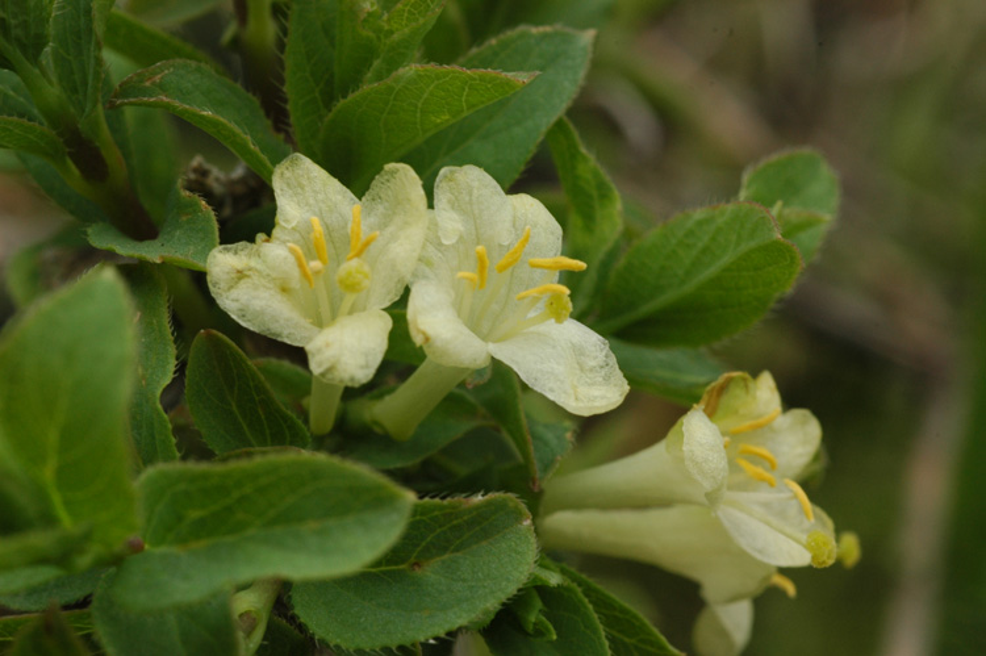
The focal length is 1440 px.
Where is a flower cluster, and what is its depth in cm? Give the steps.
Location: (445, 274)
Edges: (216, 250), (606, 345)
Size in pixels = √((606 − 216)² + (345 − 250)²) = 401 px
Real size ≈ 2.3 cm
Depth = focal length × real size ÷ size in pixels = 1440 × 2.3 ÷ 401 = 8.3 cm
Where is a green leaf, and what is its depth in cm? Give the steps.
Location: (255, 525)
Edges: (124, 562), (410, 496)
Size in pixels = √((410 − 124)² + (562 − 496)²) = 294 px
Real size ≈ 1.4 cm
Depth = focal length × real size ÷ size in pixels = 1440 × 1.4 ÷ 294 = 6.9 cm
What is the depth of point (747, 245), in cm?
9.0
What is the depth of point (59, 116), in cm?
8.4
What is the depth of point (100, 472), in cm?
6.5
